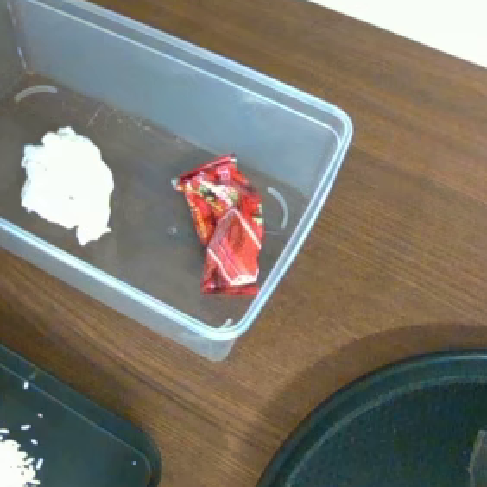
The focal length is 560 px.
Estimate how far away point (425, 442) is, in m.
0.377
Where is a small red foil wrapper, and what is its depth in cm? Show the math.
Location: (221, 194)
Edges: (198, 235), (262, 218)
Size in pixels = sqrt((262 - 198)^2 + (235 - 218)^2) = 66 px
True size: about 5.1 cm
Depth = focal length * true size / size in pixels = 560 * 5.1 / 66 = 43.3 cm
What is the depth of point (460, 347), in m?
0.411
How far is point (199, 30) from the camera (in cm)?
55.2
